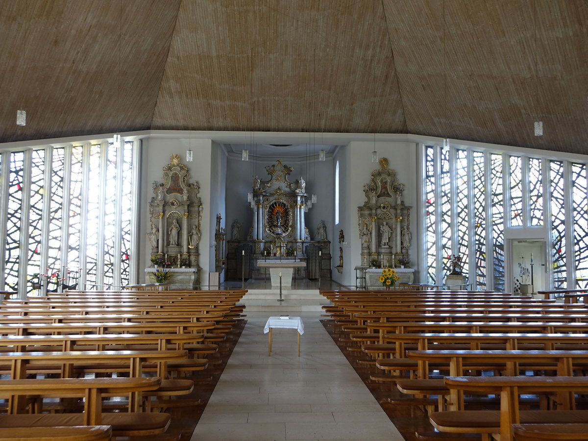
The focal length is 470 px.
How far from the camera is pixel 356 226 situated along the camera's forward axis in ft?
56.6

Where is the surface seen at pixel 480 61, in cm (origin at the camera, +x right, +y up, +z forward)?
(417, 357, 1063)

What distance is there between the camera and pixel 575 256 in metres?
11.5

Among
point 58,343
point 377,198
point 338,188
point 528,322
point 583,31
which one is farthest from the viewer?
point 338,188

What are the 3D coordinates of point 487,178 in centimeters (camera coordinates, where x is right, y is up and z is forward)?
(582, 128, 1430)

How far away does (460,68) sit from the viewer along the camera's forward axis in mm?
11328

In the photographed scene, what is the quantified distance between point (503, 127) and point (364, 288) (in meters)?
6.52

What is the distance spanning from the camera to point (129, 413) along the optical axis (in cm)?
285

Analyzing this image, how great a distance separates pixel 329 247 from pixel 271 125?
7220 millimetres

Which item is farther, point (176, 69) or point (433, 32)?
point (176, 69)

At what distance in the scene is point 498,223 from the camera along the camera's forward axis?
1402cm

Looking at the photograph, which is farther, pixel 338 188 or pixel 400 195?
pixel 338 188

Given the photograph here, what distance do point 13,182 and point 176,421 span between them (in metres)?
11.8

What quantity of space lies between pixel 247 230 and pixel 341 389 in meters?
18.2

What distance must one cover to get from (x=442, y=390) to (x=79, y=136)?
13.6 metres

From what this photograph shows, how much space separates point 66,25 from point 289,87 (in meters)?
6.71

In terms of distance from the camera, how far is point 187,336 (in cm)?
410

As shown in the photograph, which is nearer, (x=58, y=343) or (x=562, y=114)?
(x=58, y=343)

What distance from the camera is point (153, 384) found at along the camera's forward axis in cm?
250

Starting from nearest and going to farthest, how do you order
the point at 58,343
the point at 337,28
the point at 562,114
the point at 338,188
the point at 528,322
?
the point at 58,343
the point at 528,322
the point at 562,114
the point at 337,28
the point at 338,188

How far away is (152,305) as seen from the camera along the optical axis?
23.2 feet

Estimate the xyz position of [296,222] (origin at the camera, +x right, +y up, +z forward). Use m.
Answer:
(0.12, -0.10, 21.66)

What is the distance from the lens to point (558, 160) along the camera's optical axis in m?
12.2
